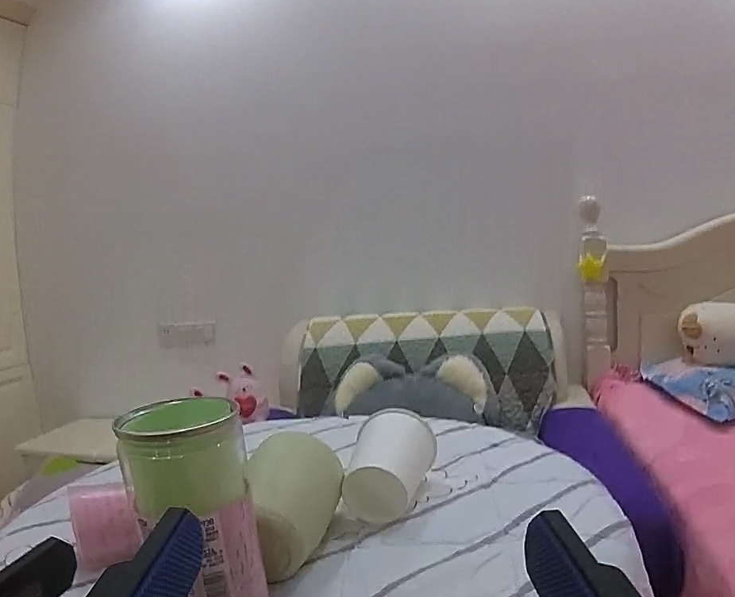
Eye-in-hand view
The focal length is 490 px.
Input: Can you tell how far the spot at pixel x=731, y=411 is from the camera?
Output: The spot at pixel x=731, y=411 has a depth from the camera of 778 millimetres.
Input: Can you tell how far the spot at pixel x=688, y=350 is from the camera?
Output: The spot at pixel x=688, y=350 has a depth from the camera of 1036 millimetres.
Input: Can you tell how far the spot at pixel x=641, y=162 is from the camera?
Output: The spot at pixel x=641, y=162 has a depth from the camera of 1206 millimetres.
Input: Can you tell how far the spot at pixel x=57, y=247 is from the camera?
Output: The spot at pixel x=57, y=247 has a depth from the camera of 1722 millimetres.
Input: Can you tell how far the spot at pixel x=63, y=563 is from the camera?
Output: The spot at pixel x=63, y=563 has a depth from the camera of 110 millimetres.
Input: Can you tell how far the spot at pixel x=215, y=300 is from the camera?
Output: The spot at pixel x=215, y=300 has a depth from the camera of 1555 millimetres.
